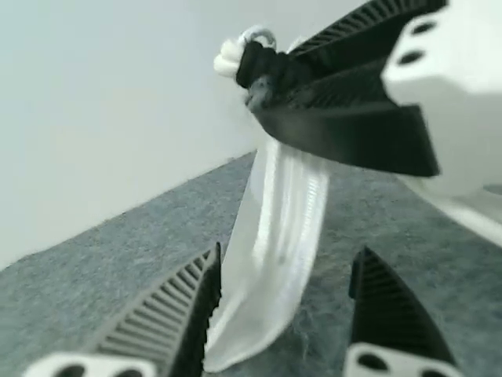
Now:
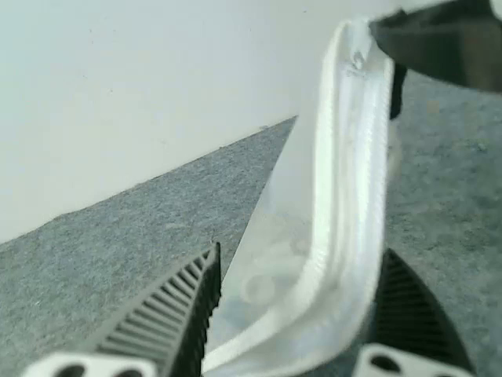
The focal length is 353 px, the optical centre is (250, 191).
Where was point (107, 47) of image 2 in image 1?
[71, 88]
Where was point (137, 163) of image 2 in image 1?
[104, 200]
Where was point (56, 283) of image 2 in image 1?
[20, 329]
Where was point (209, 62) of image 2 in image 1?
[173, 99]
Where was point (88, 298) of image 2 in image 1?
[54, 343]
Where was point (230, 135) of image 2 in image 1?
[198, 168]
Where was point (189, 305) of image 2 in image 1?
on the gripper
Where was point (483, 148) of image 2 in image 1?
hidden
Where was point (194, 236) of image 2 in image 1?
[163, 270]
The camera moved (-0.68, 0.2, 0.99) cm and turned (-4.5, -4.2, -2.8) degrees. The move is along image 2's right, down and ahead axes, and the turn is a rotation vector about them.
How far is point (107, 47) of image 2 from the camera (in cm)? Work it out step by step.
Same point in image 1: (71, 88)
Lens distortion: small
With the camera's turn undone = (71, 88) rotated by (4.5, 4.2, 2.8) degrees = (104, 53)
Shift in y = 53 - 47 = 6 px, too small to triangulate
Estimated depth ≈ 37.7 cm
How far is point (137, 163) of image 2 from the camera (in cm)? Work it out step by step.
Same point in image 1: (104, 200)
Lens distortion: small
With the camera's turn undone = (104, 200) rotated by (4.5, 4.2, 2.8) degrees = (134, 166)
Shift in x = 134 - 137 = -3 px, too small to triangulate
Estimated depth ≈ 45.3 cm
